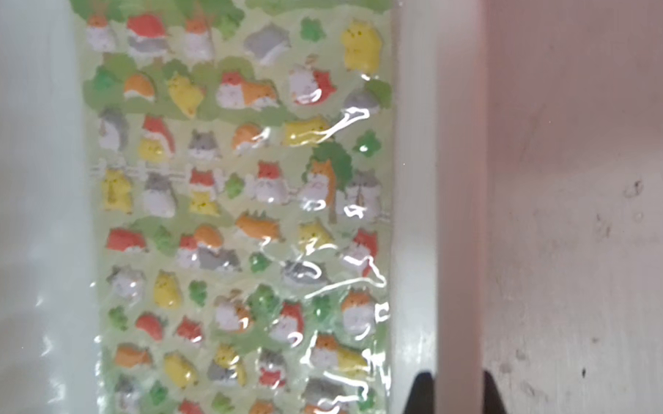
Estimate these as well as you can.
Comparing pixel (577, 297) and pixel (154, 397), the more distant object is pixel (154, 397).
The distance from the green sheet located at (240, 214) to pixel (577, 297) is 4 in.
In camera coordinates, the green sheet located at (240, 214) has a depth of 6 in.
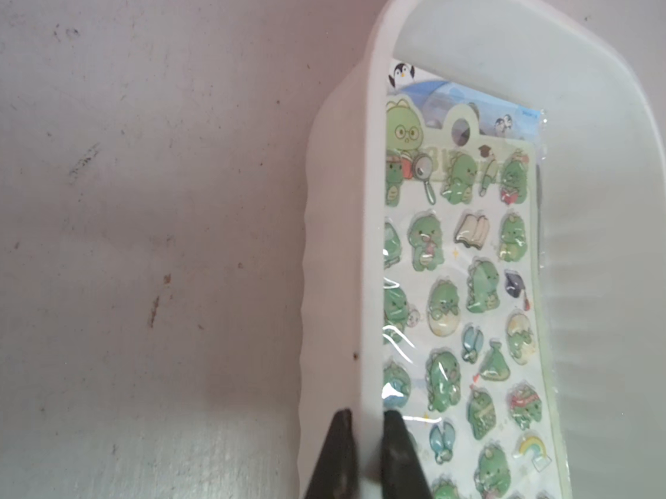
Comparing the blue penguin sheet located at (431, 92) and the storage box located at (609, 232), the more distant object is the storage box.
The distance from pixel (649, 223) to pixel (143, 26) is 9 in.
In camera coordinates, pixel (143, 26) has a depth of 6 in.
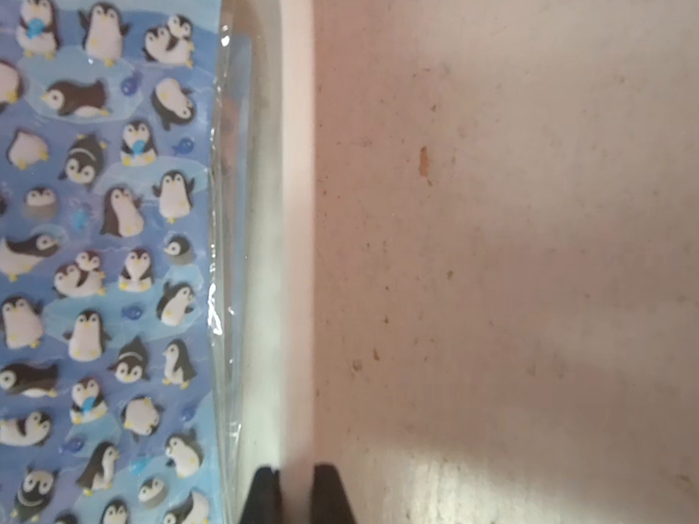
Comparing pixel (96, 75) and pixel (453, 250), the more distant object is pixel (453, 250).
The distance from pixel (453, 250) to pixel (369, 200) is 1 in.
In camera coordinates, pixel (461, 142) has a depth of 5 in.
